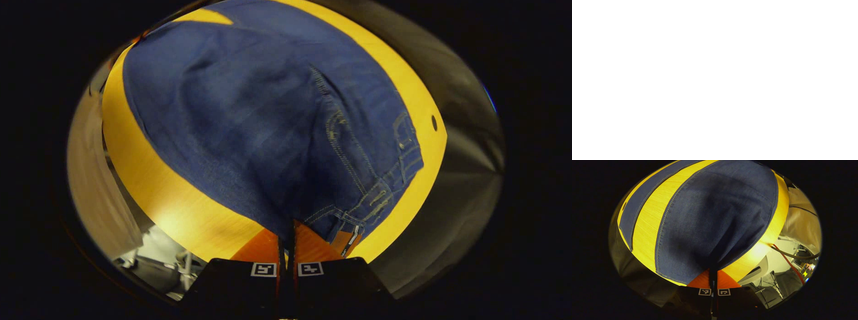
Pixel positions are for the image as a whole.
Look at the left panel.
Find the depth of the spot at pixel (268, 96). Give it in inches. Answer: That's 6 in.
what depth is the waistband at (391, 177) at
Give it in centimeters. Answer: About 17 cm.
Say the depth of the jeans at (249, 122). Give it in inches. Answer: About 6 in.
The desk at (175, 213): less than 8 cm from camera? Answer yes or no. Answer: No
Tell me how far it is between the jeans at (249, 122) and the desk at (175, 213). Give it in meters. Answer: I get 0.16 m.
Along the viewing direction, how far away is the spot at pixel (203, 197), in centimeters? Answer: It's about 14 cm away.
